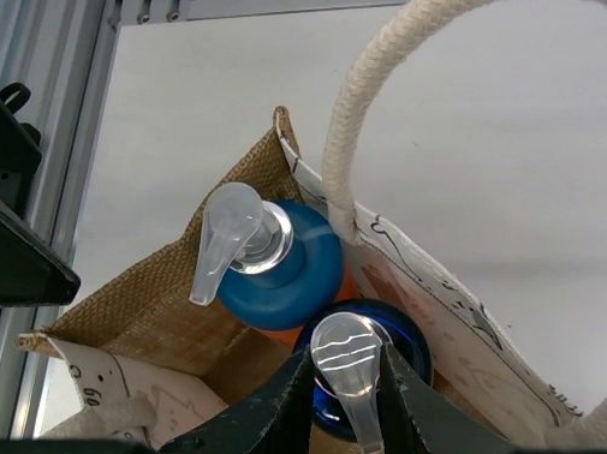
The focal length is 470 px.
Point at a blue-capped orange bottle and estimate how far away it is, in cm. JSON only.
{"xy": [269, 258], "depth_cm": 16.5}
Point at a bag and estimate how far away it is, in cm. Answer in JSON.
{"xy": [142, 318], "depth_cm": 20.0}
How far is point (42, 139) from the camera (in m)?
0.390
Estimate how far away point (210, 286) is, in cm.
14.3
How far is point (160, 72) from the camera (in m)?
0.400
